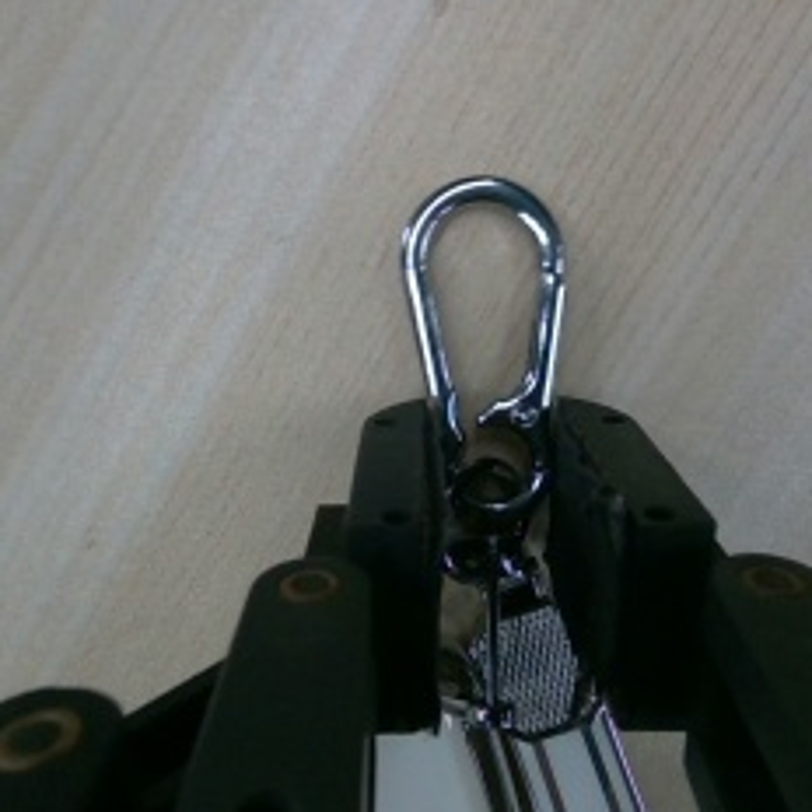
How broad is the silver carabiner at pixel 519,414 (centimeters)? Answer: 1.8
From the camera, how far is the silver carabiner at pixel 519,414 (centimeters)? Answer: 9.1
